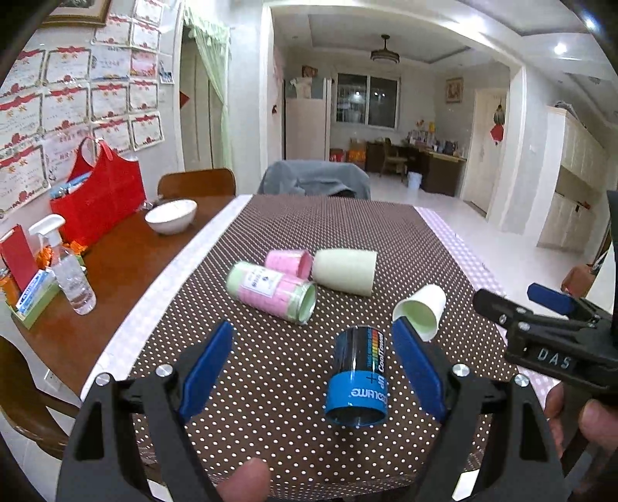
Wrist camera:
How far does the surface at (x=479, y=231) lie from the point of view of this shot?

245.9 centimetres

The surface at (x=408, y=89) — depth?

378.1 centimetres

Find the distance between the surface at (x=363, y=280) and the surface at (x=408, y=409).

21.0 centimetres

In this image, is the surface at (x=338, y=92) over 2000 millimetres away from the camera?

yes

